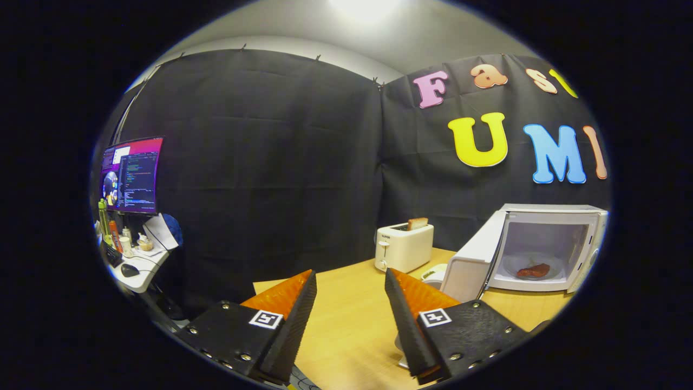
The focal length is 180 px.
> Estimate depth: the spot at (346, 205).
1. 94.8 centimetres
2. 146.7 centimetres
1
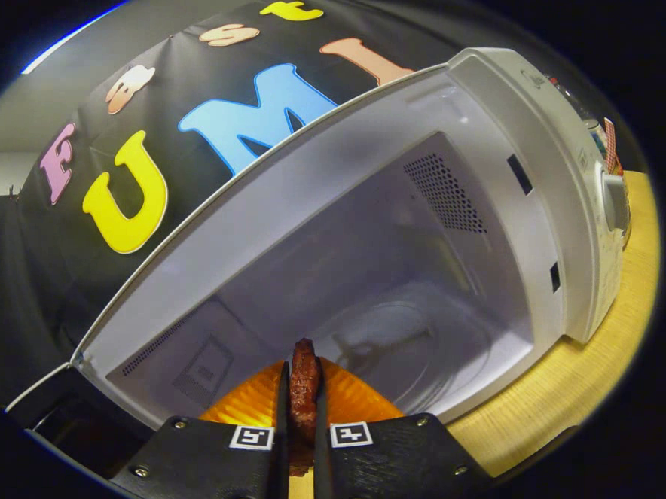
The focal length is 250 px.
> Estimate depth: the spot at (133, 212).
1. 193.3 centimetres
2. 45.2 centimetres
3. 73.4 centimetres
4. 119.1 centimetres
2
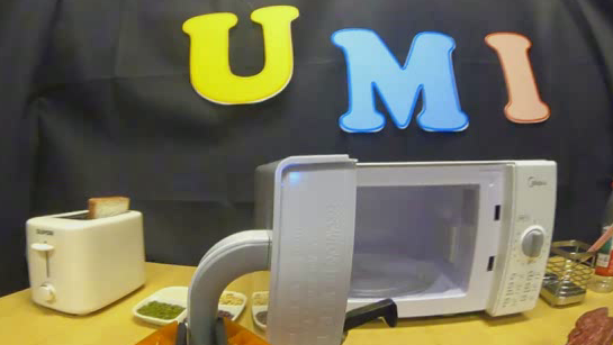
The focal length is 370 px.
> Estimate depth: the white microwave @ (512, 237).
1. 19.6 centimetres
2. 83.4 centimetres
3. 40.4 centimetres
3
